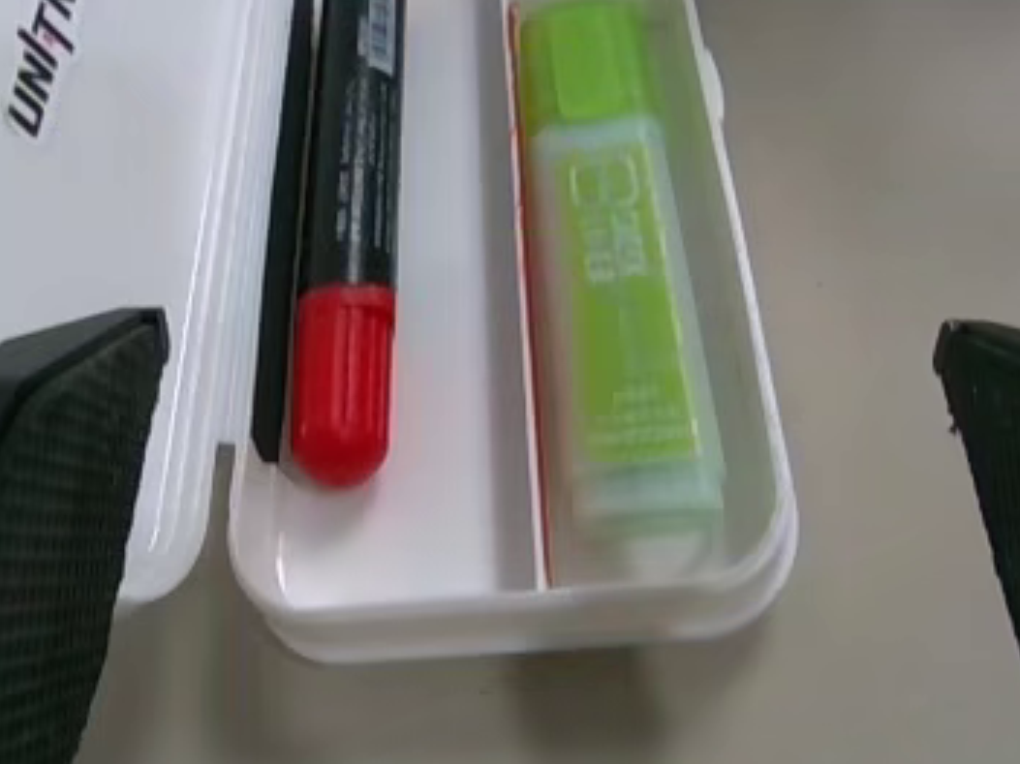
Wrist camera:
Q: The black strip at pixel column 289, row 161 is how far from the camera? Roughly is fine.
A: Approx. 22 centimetres.
Q: Is it the lime-green highlighter or the red marker that's farther from the camera?
A: The red marker.
Q: Checking: how far is the red marker at pixel column 353, row 167 from the lime-green highlighter at pixel column 626, row 390? Roughly is fine.
A: Approx. 7 centimetres.
